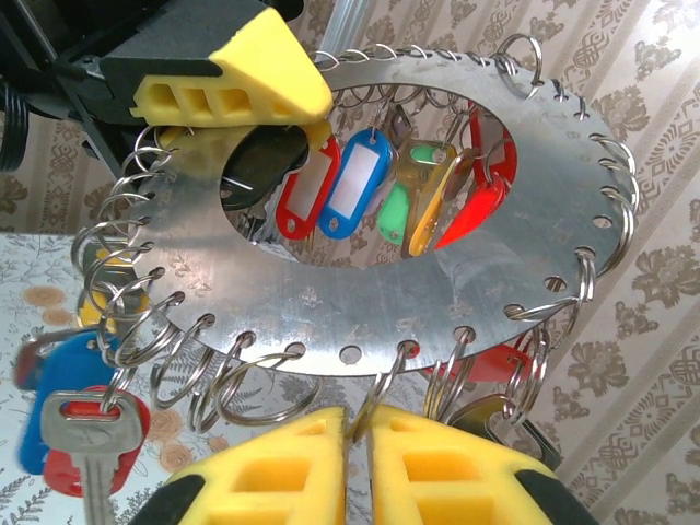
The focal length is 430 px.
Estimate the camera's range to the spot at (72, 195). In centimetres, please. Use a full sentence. Looking through the camera, the spot at (72, 195) is about 65.1 centimetres away.
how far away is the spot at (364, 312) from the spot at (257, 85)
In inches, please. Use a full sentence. The direct distance between the spot at (257, 85) and the spot at (364, 312) works out to 3.3 inches.
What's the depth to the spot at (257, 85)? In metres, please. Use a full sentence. The spot at (257, 85) lies at roughly 0.133 metres from the camera.
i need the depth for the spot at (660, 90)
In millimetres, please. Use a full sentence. The z-distance from the camera to the spot at (660, 90) is 485 millimetres.
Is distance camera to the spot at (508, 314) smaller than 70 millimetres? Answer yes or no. no
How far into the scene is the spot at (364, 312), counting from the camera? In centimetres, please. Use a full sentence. From the viewpoint of this photo, the spot at (364, 312) is 9.3 centimetres away.
